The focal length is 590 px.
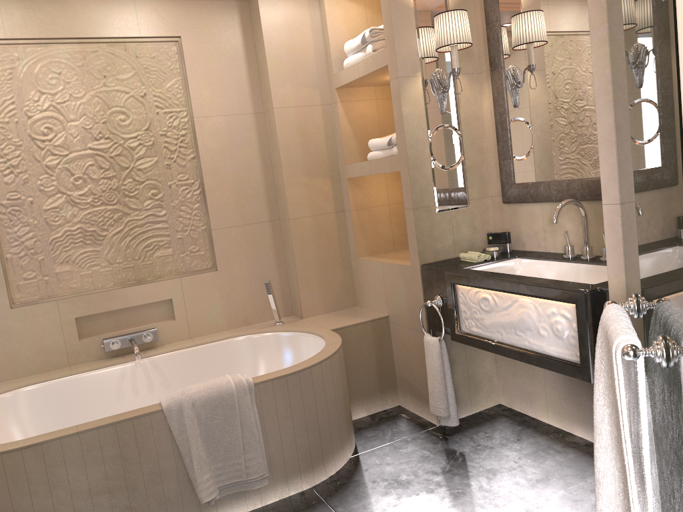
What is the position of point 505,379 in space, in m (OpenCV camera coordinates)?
(0.88, 0.66, 3.18)

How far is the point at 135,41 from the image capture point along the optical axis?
3.19 meters

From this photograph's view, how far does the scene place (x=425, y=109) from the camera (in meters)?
2.93

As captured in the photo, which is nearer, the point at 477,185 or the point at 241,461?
the point at 241,461

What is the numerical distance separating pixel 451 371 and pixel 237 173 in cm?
166

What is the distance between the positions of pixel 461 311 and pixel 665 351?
5.29ft

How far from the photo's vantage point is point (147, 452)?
2288 millimetres

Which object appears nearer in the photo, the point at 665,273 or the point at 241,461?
the point at 665,273

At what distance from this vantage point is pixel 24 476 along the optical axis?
6.93 ft

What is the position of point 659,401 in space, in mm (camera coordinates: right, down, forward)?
(747, 343, 1391)

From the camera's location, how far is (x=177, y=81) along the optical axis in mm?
3305

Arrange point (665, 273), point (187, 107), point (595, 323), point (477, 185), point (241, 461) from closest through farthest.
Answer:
1. point (665, 273)
2. point (595, 323)
3. point (241, 461)
4. point (477, 185)
5. point (187, 107)

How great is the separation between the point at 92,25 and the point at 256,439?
227 centimetres

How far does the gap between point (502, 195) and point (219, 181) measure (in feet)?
5.20

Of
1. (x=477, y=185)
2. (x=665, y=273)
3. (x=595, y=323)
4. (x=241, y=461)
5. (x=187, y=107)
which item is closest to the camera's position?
(x=665, y=273)

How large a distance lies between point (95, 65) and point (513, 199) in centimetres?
228

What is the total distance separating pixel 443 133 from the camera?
9.78 ft

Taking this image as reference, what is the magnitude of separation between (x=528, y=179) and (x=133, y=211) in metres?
2.09

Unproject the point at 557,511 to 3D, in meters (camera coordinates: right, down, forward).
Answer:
(0.81, 0.95, 2.21)

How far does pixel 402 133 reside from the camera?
114 inches

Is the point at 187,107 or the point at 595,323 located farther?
the point at 187,107

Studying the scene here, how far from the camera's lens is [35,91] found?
3.00 meters

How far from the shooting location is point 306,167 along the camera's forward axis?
3.49 meters
